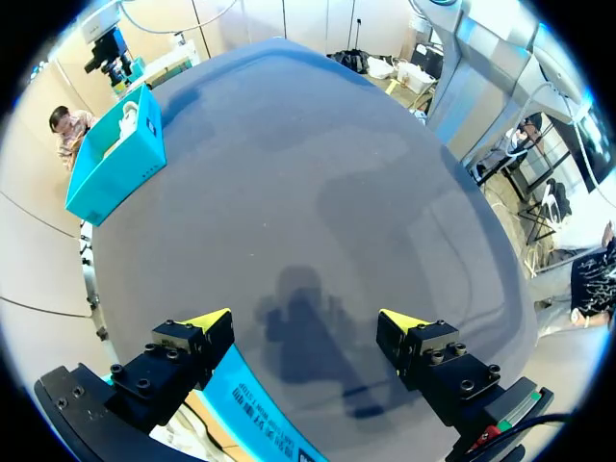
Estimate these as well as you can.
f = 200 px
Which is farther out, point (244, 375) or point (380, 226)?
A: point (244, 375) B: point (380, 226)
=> B: point (380, 226)
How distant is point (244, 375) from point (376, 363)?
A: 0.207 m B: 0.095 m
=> A: 0.207 m
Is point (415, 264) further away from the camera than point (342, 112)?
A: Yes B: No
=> B: No
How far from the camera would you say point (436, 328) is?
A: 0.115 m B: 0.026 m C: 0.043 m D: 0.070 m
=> D: 0.070 m
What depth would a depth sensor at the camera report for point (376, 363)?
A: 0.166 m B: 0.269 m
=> B: 0.269 m
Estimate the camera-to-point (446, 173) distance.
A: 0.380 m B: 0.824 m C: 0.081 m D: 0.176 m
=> A: 0.380 m
